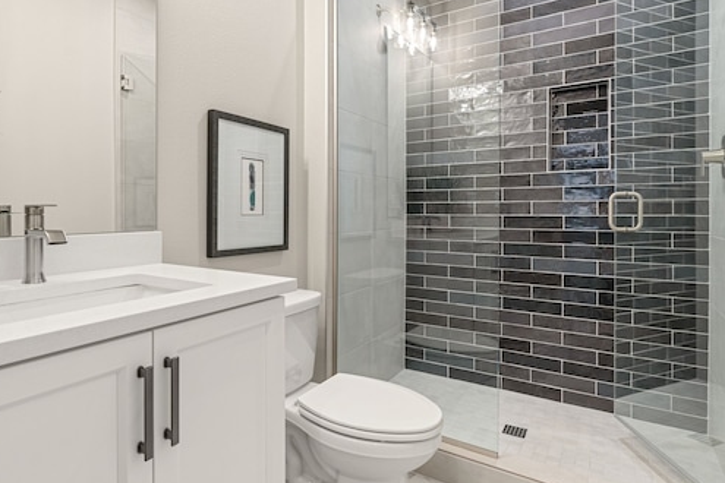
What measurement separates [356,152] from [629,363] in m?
1.54

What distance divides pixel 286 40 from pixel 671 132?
1.63 metres

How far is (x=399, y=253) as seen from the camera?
2450 mm

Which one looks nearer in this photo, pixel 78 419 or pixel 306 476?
pixel 78 419

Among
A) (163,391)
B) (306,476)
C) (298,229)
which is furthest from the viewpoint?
(298,229)

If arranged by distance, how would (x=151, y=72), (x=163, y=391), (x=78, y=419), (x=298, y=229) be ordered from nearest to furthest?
1. (x=78, y=419)
2. (x=163, y=391)
3. (x=151, y=72)
4. (x=298, y=229)

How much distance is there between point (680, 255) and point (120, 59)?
214cm

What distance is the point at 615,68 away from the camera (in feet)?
7.40

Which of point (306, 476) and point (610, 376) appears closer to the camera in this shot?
point (306, 476)

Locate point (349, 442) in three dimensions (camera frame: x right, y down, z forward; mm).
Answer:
(-43, 576, 1363)

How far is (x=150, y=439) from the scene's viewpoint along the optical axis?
76cm

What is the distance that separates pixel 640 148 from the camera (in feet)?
6.70

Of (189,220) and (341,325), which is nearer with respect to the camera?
(189,220)

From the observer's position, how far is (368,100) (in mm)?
2234

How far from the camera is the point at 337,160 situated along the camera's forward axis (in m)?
2.12

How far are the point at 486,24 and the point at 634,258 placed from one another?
126cm

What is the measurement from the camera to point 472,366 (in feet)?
7.34

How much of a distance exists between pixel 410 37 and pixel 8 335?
2.17 m

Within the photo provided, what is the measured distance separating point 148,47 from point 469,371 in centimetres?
190

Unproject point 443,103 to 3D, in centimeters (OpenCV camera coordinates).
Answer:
(39, -68, 227)

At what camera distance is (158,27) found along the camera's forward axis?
138 centimetres

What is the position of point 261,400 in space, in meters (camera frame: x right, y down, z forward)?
(-0.23, 0.35, 1.02)

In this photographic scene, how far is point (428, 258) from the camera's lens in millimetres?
2415
